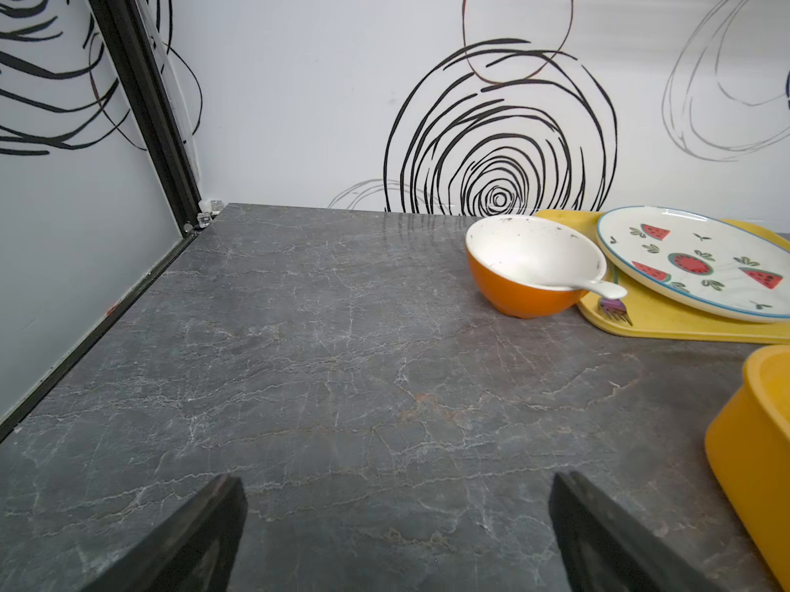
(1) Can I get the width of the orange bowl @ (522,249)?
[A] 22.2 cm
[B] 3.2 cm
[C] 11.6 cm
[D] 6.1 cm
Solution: [C]
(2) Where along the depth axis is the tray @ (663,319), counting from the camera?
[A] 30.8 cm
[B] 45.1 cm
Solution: [A]
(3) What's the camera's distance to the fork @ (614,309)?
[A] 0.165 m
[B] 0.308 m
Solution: [B]
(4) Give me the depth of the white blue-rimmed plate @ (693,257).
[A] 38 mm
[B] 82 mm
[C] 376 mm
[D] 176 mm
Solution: [C]
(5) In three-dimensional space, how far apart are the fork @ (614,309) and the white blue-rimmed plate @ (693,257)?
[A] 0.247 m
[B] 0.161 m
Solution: [B]
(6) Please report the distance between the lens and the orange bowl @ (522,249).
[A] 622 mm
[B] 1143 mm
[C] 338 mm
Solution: [C]
